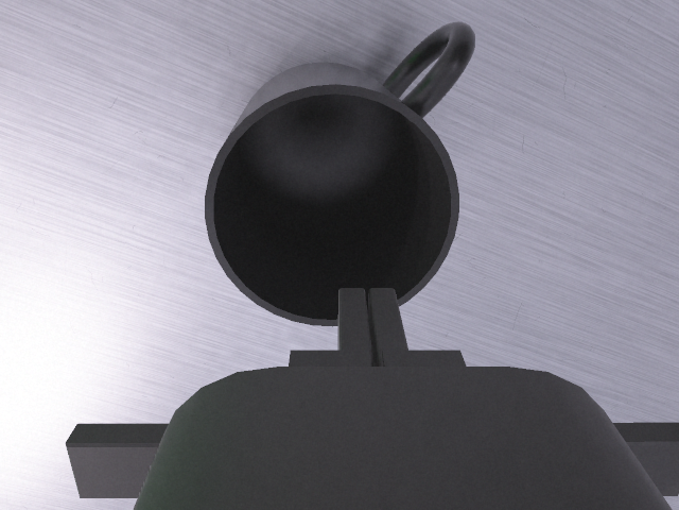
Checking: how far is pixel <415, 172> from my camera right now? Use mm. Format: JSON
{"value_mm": 249}
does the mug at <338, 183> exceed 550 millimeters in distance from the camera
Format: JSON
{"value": false}
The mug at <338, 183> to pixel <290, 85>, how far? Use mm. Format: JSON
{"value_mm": 91}
